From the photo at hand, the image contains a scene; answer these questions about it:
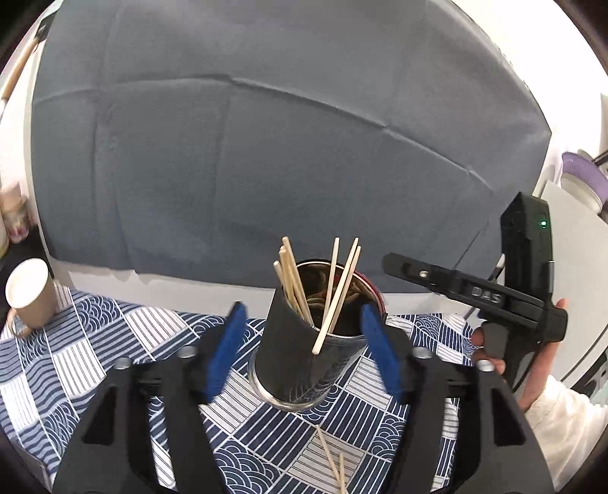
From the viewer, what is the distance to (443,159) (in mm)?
321

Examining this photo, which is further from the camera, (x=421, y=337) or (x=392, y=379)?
(x=421, y=337)

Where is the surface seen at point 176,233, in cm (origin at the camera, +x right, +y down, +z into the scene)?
(-18.5, -2.1, 30.9)

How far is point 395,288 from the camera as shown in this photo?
484 millimetres

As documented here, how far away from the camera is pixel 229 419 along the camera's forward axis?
207 mm

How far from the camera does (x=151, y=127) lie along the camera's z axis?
218 millimetres

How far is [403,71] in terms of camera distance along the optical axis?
0.23m

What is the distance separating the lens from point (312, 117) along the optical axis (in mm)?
257

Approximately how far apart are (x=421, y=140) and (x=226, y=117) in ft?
0.92

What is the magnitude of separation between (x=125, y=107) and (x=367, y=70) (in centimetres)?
31.3

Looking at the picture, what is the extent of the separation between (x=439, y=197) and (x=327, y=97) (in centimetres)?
26.2

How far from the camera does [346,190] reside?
1.062 ft

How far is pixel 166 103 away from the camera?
20.7cm

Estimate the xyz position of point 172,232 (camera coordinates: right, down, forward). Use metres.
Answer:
(-0.192, -0.022, 0.306)

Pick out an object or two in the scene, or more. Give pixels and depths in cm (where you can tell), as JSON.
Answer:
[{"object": "patterned bench", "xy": [95, 349]}, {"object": "dark cup", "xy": [307, 353], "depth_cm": 18.1}]

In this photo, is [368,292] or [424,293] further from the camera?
[424,293]

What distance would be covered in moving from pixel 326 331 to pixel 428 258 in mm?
381
